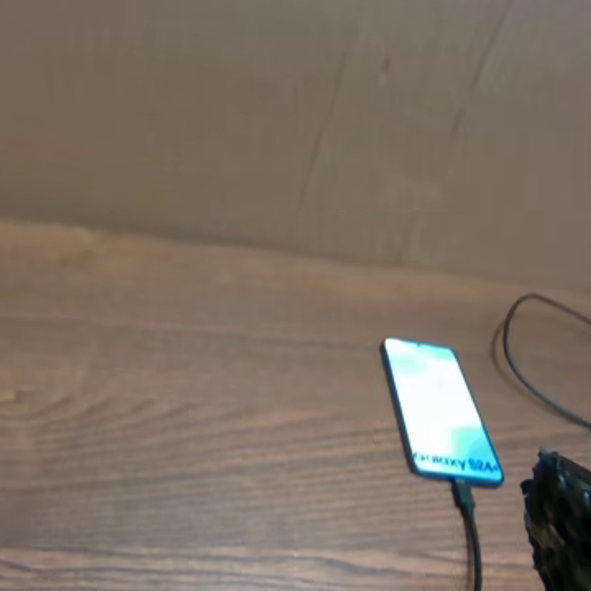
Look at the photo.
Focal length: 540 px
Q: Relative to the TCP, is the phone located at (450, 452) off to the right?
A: Yes
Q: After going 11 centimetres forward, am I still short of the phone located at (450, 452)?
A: Yes
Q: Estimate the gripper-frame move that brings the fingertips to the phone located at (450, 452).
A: 16.7 centimetres to the right, 22.9 centimetres down, 25.9 centimetres forward
